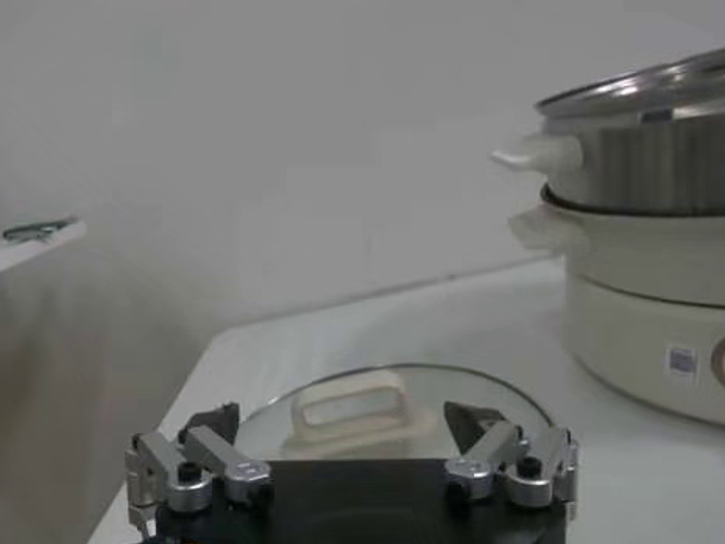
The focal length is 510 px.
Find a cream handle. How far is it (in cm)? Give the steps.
Pixel: (549, 155)
Edge pixels: (491, 154), (582, 154)
Size in pixels = 582 − 491 = 91 px
Real size ≈ 6.8 cm
Depth = focal length × real size / size in pixels = 510 × 6.8 / 91 = 38.1 cm
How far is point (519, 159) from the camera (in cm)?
36.0
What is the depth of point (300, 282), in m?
0.738
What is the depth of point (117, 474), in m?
0.860
